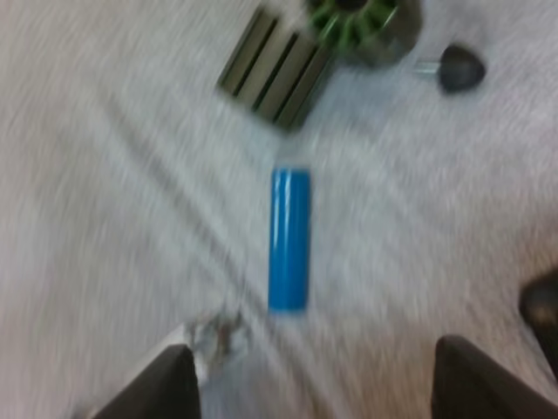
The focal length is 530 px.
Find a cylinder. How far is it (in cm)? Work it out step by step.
Pixel: (289, 235)
Edge pixels: (287, 312), (291, 168)
Span in the image = sqrt((291 - 287)^2 + (312 - 168)^2) = 144 px
Real span: about 6.6 cm
Depth = focal length * real span / span in the image = 530 * 6.6 / 144 = 24.3 cm
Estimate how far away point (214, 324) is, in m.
0.26
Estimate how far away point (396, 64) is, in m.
0.23
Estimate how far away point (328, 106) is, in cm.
24.7
